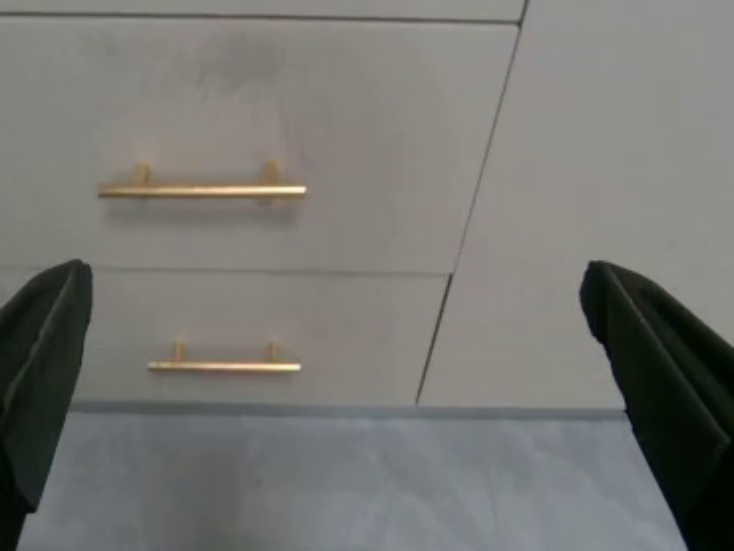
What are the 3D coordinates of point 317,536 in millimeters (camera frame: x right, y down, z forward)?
(-54, 279, 688)

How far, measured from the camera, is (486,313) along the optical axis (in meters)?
0.654

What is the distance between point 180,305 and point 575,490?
49.0 centimetres

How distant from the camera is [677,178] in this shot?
1.749 feet

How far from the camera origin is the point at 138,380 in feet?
2.341

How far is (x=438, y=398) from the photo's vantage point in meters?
0.778

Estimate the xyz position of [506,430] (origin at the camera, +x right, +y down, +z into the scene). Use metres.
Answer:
(0.164, 0.186, 0.799)

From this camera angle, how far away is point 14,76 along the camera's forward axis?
414 millimetres

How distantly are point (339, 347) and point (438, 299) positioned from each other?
0.121m

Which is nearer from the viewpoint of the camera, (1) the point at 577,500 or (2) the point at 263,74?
(2) the point at 263,74

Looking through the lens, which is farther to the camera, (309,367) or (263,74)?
(309,367)

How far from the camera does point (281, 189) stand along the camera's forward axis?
1.613ft

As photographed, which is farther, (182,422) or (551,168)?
(182,422)

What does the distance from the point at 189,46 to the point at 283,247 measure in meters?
0.197

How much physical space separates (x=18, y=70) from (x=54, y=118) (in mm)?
40

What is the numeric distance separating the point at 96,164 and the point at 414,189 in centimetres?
24.5

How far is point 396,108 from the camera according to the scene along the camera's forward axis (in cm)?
46.2

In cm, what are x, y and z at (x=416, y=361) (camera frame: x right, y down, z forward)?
(5.2, 9.2, 71.2)

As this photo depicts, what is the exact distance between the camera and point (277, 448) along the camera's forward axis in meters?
0.748

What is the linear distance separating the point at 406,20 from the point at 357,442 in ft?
1.641

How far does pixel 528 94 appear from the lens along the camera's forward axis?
463 millimetres
